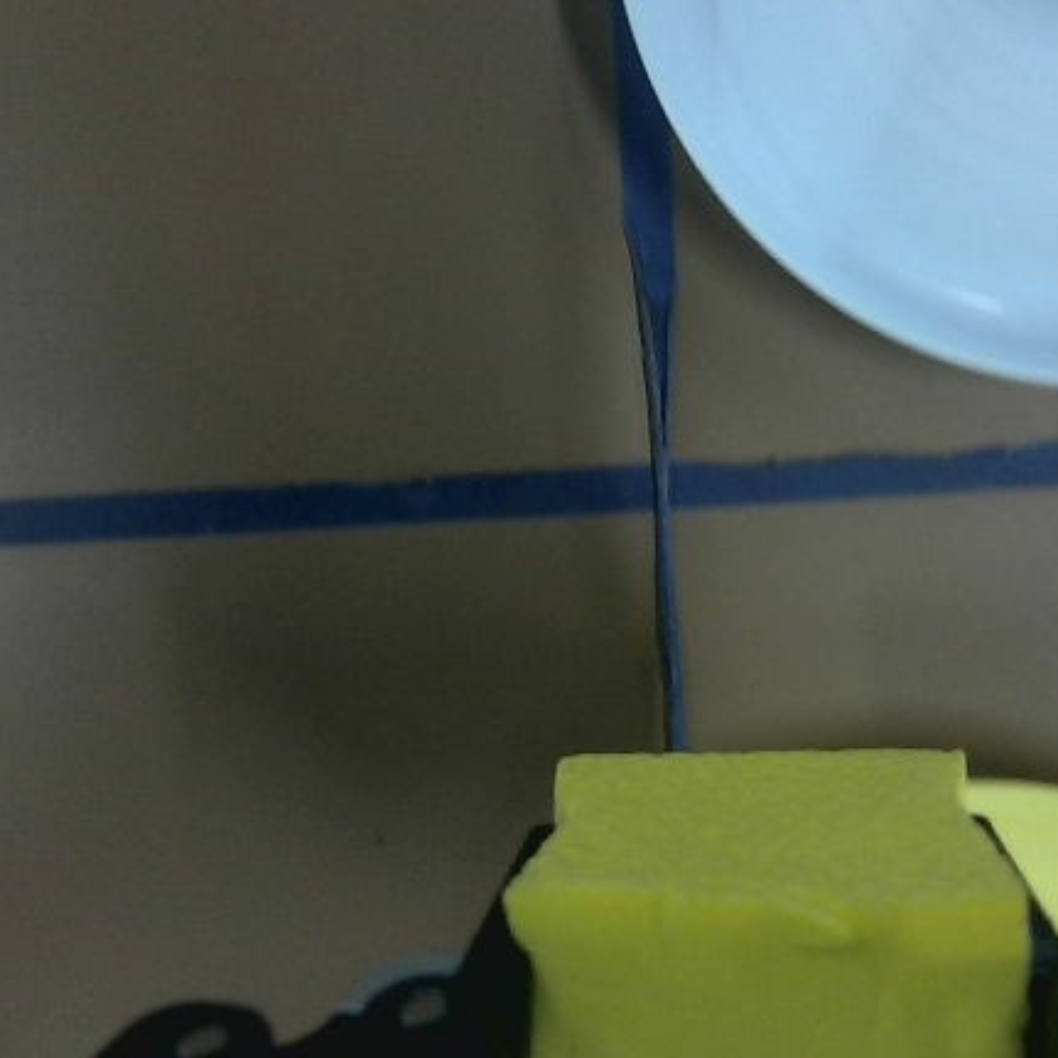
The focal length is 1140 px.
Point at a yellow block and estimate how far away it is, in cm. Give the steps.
Position in the image: (779, 904)
Endpoints: (506, 904), (1024, 904)
Size in the image = 1024 - 506 = 518 px
True size: about 5.6 cm
Depth = focal length * true size / size in the image = 1140 * 5.6 / 518 = 12.3 cm
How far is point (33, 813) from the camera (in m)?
0.257
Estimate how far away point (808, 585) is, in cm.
24.4
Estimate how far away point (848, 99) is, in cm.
22.5
